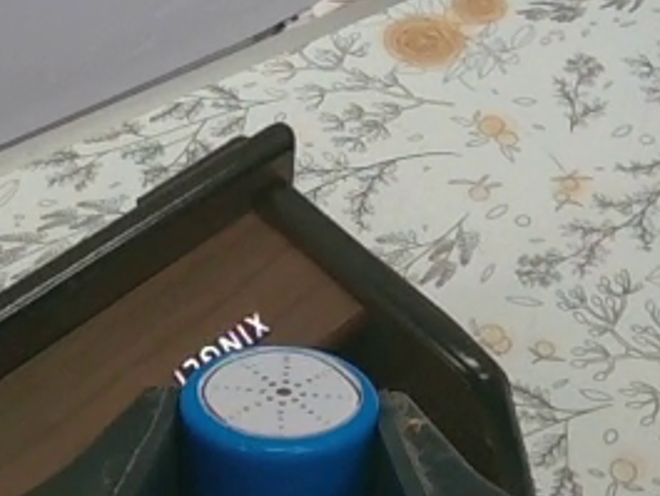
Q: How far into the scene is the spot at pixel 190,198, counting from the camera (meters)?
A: 0.223
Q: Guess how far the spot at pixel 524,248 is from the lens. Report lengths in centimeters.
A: 40.4
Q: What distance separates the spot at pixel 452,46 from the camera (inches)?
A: 19.1
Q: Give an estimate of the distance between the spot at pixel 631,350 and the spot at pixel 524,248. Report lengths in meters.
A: 0.060
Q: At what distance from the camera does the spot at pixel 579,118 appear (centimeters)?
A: 45.5
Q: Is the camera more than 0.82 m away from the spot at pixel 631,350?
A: no
